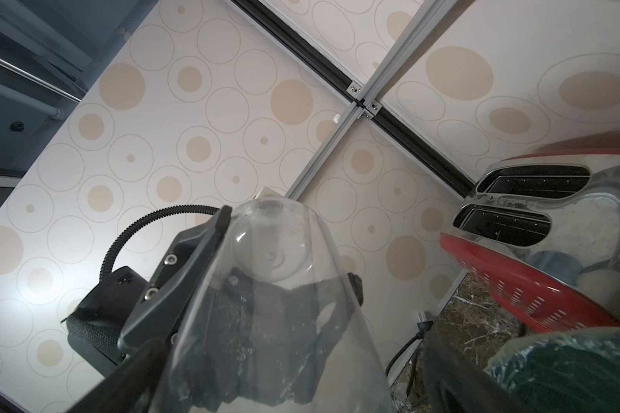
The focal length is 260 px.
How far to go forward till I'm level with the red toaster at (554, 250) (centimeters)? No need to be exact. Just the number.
15
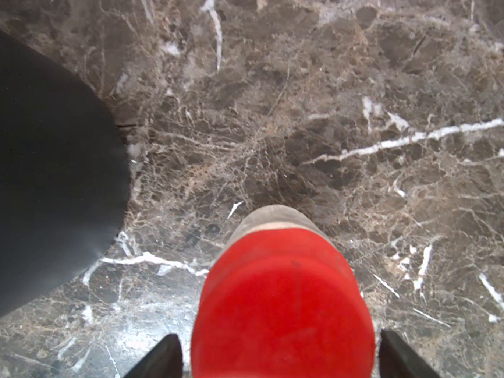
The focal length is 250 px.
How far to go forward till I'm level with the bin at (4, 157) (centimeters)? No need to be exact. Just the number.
4
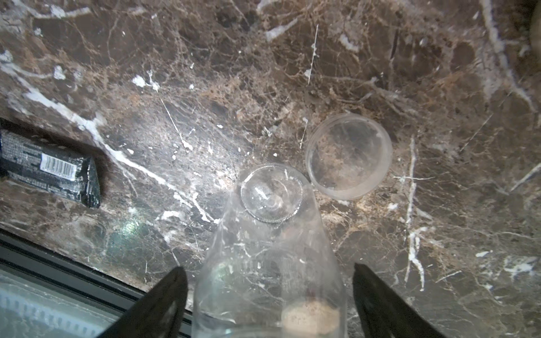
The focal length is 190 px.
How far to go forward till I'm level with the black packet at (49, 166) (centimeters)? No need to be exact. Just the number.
8
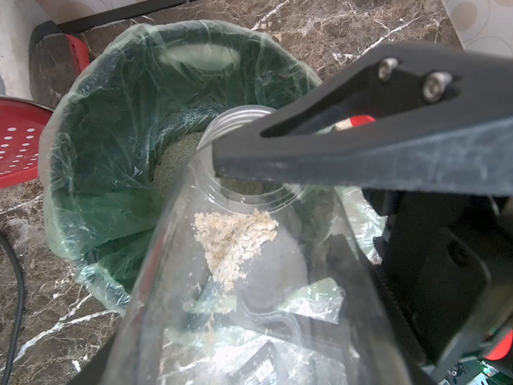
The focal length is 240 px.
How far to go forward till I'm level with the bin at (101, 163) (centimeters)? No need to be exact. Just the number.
11
